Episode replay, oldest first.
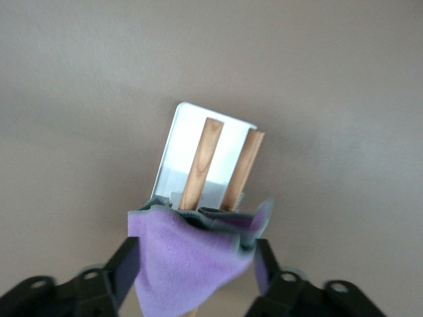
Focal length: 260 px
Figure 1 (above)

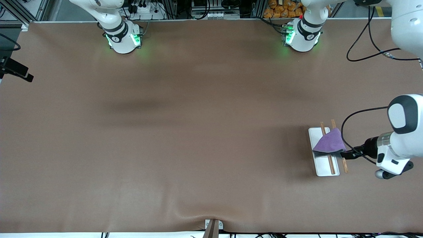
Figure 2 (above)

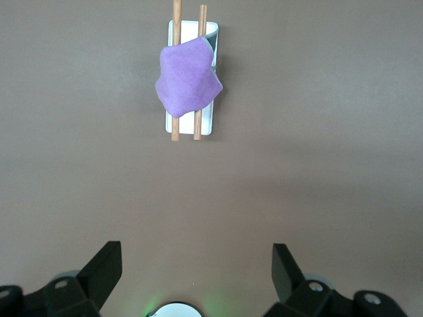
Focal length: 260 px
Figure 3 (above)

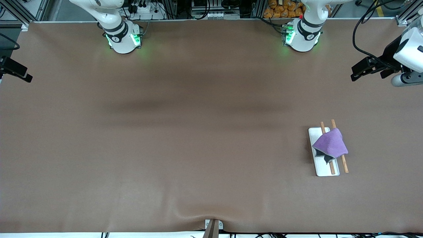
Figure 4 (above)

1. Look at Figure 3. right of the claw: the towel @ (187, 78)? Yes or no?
no
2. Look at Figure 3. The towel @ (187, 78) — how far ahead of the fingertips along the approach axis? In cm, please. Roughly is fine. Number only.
30
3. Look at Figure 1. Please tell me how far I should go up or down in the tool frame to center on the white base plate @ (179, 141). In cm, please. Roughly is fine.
7 up
